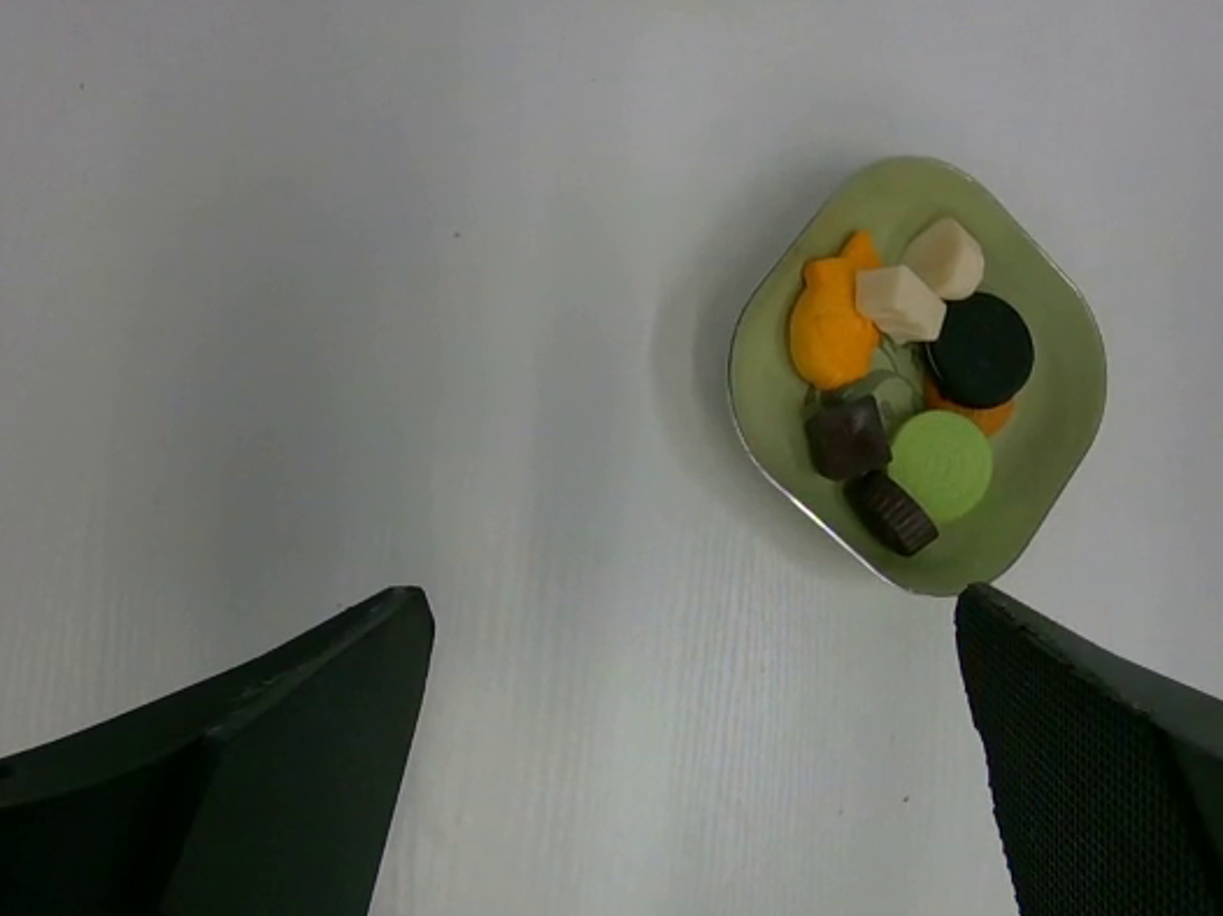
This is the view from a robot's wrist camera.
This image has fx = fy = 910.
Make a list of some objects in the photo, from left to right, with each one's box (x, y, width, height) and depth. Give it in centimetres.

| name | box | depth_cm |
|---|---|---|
| green plate | [730, 158, 377, 437] | 36.4 |
| orange fish-shaped toy | [788, 230, 93, 161] | 33.4 |
| dark brown cube | [804, 395, 87, 86] | 33.5 |
| dark brown cube | [844, 472, 95, 84] | 33.9 |
| white cube | [856, 265, 90, 77] | 33.1 |
| light green round disc | [888, 412, 105, 113] | 35.1 |
| white cube | [902, 219, 84, 81] | 34.5 |
| orange round disc | [923, 374, 93, 63] | 36.6 |
| black round disc | [925, 293, 110, 116] | 35.4 |

